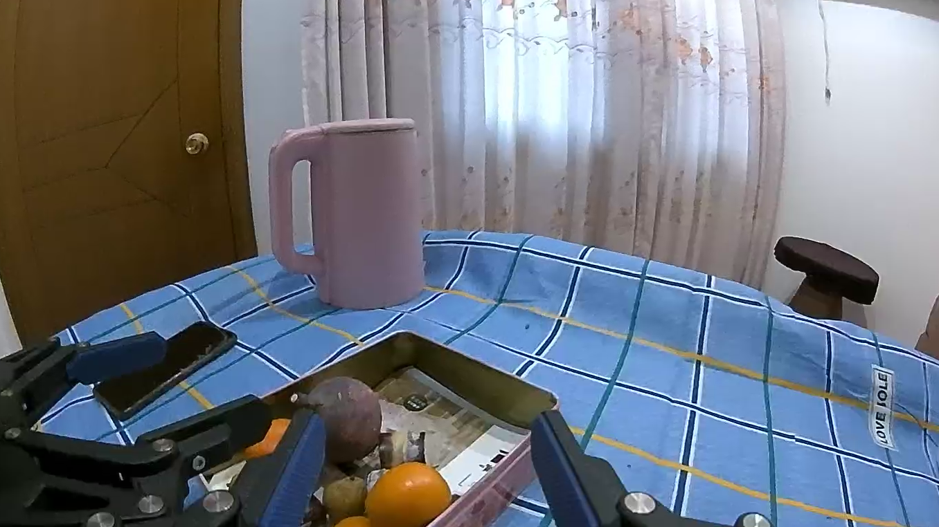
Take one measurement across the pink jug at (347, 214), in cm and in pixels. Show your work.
Actual size ≈ 17.1 cm
Edge pixels: (270, 217), (420, 212)
Size in pixels = √((420 - 270)² + (217 - 212)²) = 150 px
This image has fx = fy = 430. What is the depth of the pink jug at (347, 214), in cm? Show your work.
Distance = focal length · actual size / size in pixels = 430 · 17.1 / 150 = 49.0 cm
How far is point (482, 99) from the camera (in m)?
1.058
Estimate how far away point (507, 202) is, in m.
1.250
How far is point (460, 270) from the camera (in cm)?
55.0
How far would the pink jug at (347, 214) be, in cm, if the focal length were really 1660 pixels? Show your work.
Distance = focal length · actual size / size in pixels = 1660 · 17.1 / 150 = 189.2 cm
